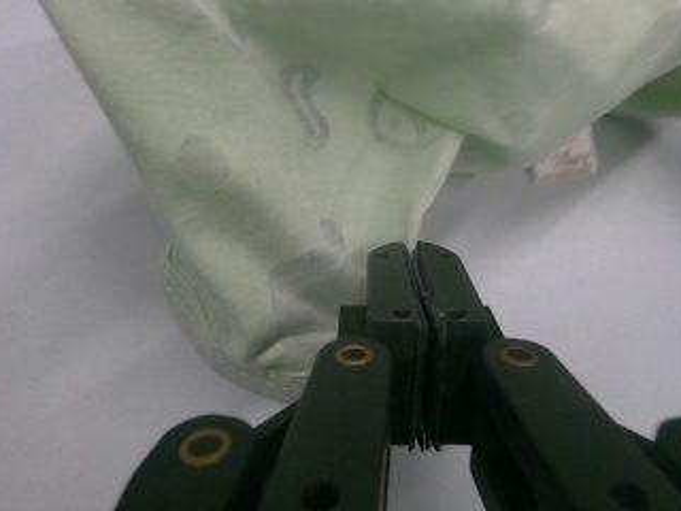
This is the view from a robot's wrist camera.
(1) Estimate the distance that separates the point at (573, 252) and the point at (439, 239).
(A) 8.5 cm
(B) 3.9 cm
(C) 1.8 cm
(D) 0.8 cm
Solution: (B)
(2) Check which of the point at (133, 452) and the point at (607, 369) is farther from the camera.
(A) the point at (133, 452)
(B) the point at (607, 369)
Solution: (B)
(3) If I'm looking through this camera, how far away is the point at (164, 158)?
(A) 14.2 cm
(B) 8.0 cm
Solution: (B)
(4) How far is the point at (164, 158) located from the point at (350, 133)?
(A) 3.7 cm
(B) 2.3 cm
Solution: (A)
